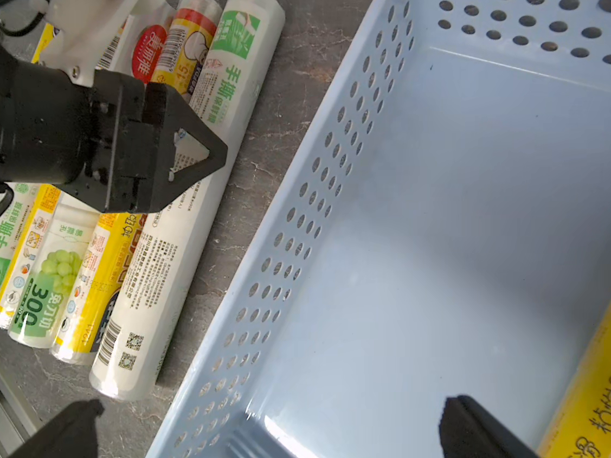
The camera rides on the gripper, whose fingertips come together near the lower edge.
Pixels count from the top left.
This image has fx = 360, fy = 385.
am I lined up on the light-blue basket at [445, 239] to within 50 mm
(Y/N) N
How much further along its pointing direction must the tool tip go to reach the level of the light-blue basket at [445, 239] (mm)? Leave out the unit. 141
